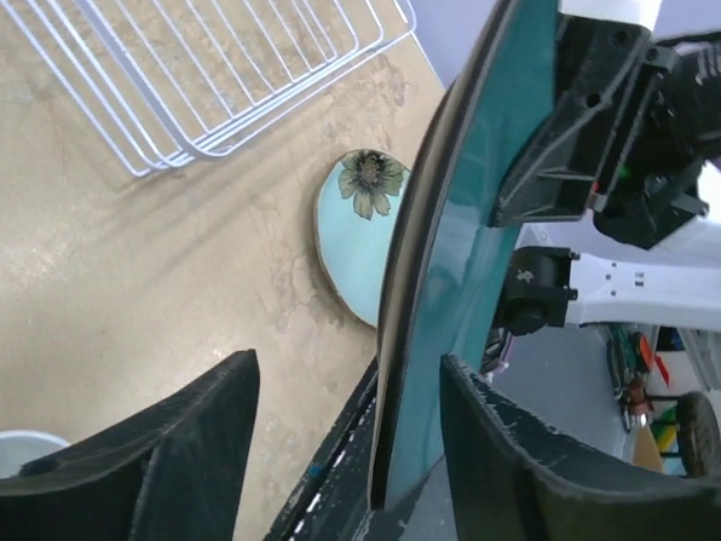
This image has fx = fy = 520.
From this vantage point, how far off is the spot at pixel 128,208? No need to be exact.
Roughly 0.39 metres from the viewpoint.
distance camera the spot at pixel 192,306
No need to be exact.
Looks like 0.41 metres.
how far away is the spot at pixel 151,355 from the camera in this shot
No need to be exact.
About 0.38 metres from the camera.
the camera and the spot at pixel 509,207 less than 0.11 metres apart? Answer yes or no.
No
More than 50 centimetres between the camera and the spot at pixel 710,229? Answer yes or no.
No
